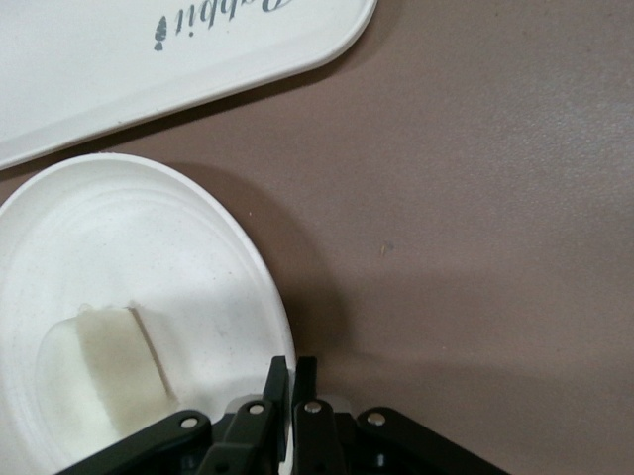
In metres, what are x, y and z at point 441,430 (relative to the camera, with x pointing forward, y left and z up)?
(0.153, -0.049, -0.077)

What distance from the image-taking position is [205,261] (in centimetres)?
17.3

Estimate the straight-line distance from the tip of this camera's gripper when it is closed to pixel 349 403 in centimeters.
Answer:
2.6

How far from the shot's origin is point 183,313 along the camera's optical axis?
18.1cm

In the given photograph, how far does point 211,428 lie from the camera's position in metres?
0.114

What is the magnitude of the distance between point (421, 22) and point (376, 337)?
13.0 centimetres

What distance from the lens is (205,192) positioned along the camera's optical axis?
0.148 m

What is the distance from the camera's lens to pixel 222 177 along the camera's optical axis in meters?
0.182

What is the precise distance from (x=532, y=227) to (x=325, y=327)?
0.300ft

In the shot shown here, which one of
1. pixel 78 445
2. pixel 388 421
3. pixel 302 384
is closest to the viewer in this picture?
pixel 388 421

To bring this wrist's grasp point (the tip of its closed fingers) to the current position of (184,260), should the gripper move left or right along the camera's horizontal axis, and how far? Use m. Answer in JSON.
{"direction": "left", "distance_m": 0.052}

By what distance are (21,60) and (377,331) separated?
0.249 meters

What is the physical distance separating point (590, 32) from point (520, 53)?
0.075ft

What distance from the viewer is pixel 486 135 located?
5.76 inches

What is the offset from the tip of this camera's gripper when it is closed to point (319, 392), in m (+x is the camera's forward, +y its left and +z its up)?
(0.005, -0.011, -0.008)

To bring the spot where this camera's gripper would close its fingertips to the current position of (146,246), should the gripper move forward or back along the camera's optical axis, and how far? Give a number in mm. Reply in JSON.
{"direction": "forward", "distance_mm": 21}

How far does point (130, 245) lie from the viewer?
0.188m

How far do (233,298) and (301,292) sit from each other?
3.0cm

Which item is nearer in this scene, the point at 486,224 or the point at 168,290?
the point at 486,224

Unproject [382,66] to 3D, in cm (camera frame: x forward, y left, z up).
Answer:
(15.8, -2.6, 7.1)

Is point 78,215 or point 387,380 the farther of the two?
point 78,215

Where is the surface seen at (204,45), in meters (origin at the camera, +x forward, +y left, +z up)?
(0.180, 0.054, 0.092)

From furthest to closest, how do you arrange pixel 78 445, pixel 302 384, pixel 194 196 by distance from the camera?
pixel 78 445
pixel 194 196
pixel 302 384

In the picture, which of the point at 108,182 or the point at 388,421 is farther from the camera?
the point at 108,182

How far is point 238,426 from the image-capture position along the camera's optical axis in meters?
0.109

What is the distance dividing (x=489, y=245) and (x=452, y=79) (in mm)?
67

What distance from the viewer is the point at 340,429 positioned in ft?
0.373
